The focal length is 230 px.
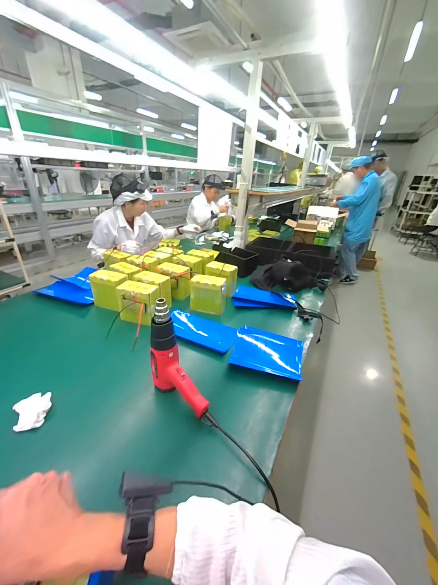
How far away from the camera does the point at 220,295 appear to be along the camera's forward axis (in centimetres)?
94.5

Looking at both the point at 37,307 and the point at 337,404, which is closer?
the point at 37,307

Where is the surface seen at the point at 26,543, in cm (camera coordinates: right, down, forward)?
(-20.7, 27.1, 25.0)

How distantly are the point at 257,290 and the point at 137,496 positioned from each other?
3.140 feet

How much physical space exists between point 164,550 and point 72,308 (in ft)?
3.077

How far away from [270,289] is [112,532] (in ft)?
3.347

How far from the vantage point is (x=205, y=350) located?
2.662 ft

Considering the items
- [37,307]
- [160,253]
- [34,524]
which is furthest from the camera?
[160,253]

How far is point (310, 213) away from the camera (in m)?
2.654

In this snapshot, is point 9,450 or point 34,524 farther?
point 9,450

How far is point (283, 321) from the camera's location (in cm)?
100.5

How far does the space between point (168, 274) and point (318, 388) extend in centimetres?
141.2

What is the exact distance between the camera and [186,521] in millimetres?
291

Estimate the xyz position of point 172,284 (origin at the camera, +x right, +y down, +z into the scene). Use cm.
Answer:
(-20.6, -3.6, 103.1)

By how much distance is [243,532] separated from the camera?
28.4 centimetres

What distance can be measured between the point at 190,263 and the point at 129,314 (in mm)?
386

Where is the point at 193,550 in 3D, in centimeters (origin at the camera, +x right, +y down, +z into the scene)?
(-3.0, 30.5, 27.3)

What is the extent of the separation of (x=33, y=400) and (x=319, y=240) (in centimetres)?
176.8

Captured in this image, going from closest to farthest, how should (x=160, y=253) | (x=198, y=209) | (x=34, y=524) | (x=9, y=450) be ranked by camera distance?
(x=34, y=524) < (x=9, y=450) < (x=160, y=253) < (x=198, y=209)

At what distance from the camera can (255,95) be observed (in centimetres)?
121.7

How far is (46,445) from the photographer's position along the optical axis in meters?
0.557

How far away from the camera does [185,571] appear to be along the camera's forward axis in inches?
10.59

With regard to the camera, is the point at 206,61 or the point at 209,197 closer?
the point at 206,61
